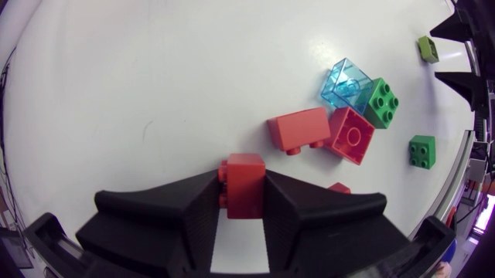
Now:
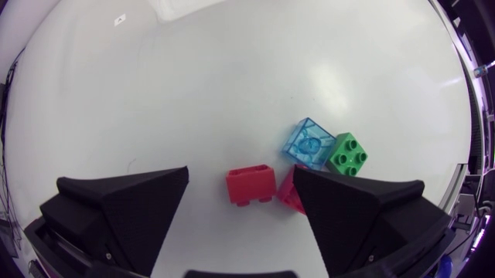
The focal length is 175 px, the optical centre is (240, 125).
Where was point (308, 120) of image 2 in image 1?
[346, 60]
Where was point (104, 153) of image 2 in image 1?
[112, 123]
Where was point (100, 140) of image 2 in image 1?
[107, 109]
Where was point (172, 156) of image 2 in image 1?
[199, 111]
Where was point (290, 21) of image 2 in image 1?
out of view
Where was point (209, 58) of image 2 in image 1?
[231, 6]
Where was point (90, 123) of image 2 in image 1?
[95, 92]
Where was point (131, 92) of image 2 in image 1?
[144, 48]
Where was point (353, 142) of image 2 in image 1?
[387, 86]
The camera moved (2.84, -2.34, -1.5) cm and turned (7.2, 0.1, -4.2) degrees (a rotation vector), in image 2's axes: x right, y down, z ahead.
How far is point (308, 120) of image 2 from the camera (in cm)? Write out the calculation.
Match in image 1: (346, 60)
Lens distortion: too large to triangulate
Depth ≈ 12.4 cm
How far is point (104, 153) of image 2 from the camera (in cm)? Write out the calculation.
Match in image 1: (112, 123)
Lens distortion: too large to triangulate
Depth ≈ 14.0 cm
